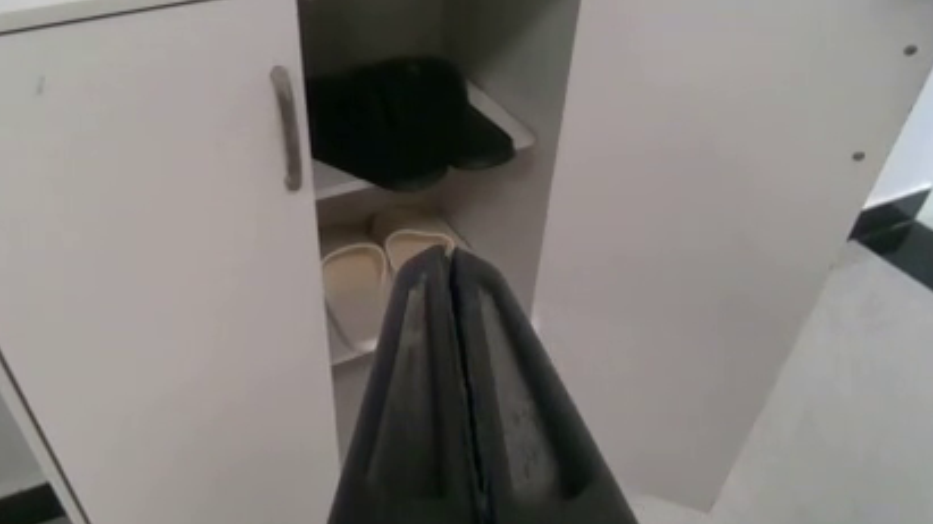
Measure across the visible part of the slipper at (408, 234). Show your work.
Actual span ~ 8.3 cm
Edge pixels: (381, 243), (446, 223)
Span in the image = sqrt((446 - 381)**2 + (243 - 223)**2) = 68 px
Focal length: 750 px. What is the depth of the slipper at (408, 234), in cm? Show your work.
Depth = focal length * actual span / span in the image = 750 * 8.3 / 68 = 91.5 cm
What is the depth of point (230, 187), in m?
0.510
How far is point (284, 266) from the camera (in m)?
0.574
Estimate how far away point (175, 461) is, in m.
0.662
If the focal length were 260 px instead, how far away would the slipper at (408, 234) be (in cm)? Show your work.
Depth = focal length * actual span / span in the image = 260 * 8.3 / 68 = 31.7 cm
